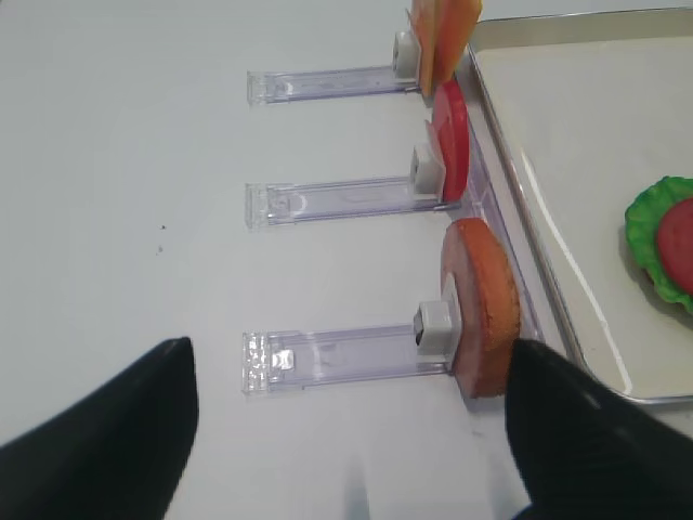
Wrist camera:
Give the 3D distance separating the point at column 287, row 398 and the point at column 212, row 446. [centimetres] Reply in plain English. Roughly 5.0 centimetres in a straight line.
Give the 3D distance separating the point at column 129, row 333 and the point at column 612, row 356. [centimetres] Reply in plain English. Roughly 30.6 centimetres in a straight line.
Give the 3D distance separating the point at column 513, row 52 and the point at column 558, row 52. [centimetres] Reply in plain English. Roughly 3.9 centimetres in a straight line.
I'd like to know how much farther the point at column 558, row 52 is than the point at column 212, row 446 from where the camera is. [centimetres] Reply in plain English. by 17.5 centimetres
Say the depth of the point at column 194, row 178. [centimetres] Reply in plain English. The camera is 43.0 centimetres from the point at column 194, row 178.
